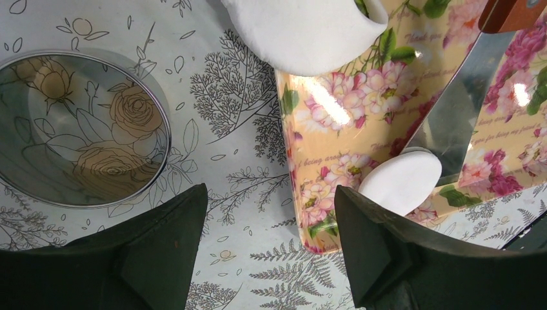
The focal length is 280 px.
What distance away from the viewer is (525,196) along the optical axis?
0.877 feet

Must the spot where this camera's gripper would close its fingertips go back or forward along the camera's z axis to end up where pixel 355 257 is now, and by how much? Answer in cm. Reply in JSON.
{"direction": "back", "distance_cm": 3.7}

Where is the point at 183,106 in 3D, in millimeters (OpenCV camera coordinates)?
(-50, -28, 153)

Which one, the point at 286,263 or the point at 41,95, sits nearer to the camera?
the point at 41,95

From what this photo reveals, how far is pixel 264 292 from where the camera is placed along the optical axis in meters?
0.227

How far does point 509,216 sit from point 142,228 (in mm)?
336

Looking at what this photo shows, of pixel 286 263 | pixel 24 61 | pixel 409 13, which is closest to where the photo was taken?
pixel 24 61

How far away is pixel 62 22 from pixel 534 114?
31.8 cm

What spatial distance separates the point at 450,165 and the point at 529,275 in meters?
0.178

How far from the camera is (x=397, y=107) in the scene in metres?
0.183

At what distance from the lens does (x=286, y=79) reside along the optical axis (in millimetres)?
153

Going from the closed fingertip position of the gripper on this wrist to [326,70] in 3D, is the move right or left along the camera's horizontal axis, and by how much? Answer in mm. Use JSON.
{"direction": "right", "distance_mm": 29}

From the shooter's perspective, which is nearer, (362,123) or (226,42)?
(226,42)

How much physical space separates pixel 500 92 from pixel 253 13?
0.192 m

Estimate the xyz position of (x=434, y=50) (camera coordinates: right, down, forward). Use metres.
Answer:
(0.100, -0.067, 0.173)

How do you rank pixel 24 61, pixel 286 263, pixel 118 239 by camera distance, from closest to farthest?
1. pixel 118 239
2. pixel 24 61
3. pixel 286 263

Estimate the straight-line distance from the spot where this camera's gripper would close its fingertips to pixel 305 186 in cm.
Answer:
4.8

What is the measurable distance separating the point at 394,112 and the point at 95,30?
0.175 meters

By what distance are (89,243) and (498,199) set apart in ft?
1.051

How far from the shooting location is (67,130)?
14.2 cm

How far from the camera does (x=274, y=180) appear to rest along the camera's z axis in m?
0.186

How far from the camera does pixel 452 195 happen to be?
0.752 ft

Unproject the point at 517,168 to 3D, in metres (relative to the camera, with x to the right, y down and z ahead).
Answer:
(0.214, 0.009, 0.241)

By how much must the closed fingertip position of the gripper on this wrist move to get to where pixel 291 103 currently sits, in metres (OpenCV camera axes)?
(0.012, -0.051, 0.014)

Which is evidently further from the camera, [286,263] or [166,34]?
[286,263]

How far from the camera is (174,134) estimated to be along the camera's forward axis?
15.7 centimetres

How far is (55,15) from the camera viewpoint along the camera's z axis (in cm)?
12.3
